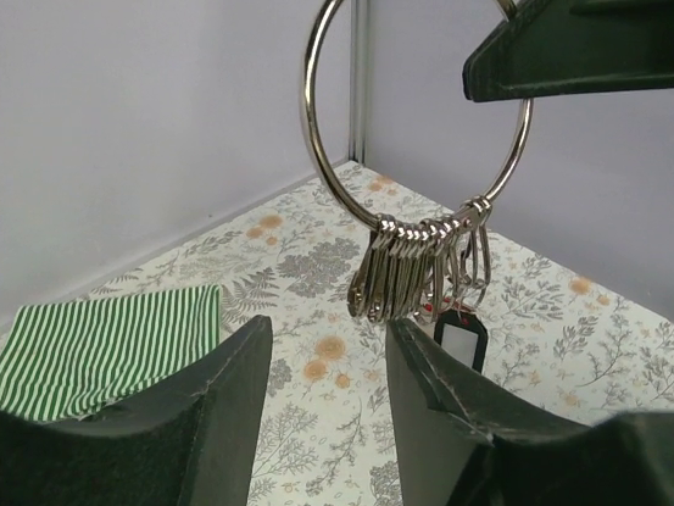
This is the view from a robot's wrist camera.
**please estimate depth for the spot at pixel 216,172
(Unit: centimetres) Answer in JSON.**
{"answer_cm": 82.4}

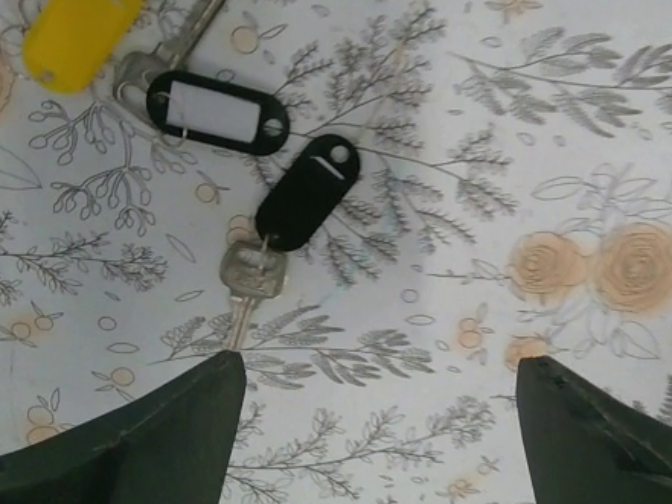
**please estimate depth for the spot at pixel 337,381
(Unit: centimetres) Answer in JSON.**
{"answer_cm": 24.2}

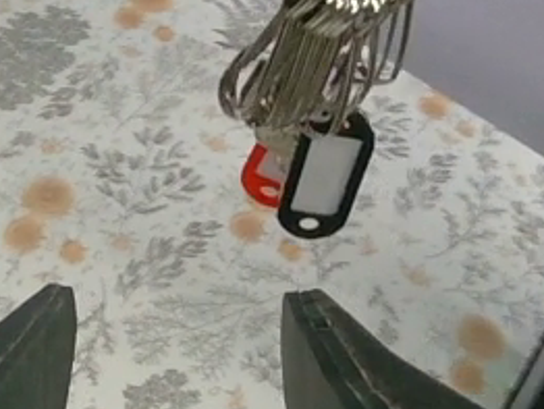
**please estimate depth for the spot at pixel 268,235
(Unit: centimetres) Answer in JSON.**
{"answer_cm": 65.8}

